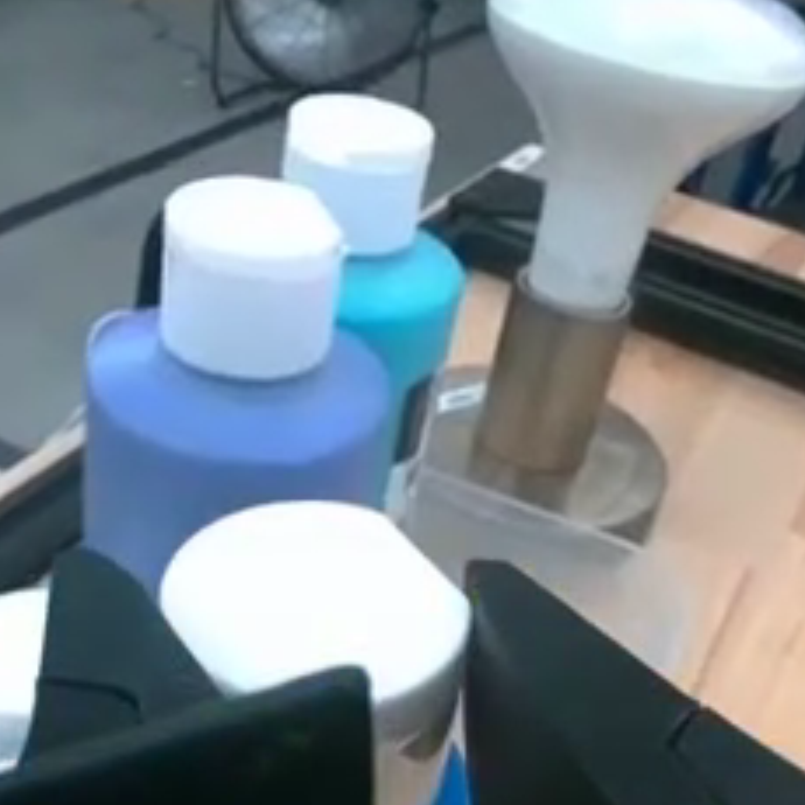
If you stood beside the camera facing the same way as the lens, which side is the white cap @ (253,243) on, left or right?
=> left
If the tall blue bottle @ (239,397) were pushed straight away from the tall teal bottle @ (362,141), which way would it move from the camera's view, left or right?
=> left
If you extend the line from the tall blue bottle @ (239,397) through the tall teal bottle @ (362,141) beyond the tall teal bottle @ (362,141), does it keep heading left or right horizontally?
=> right
Should a planner that only sees the left half of the picture be able to grasp the white cap @ (253,243)?
=> yes
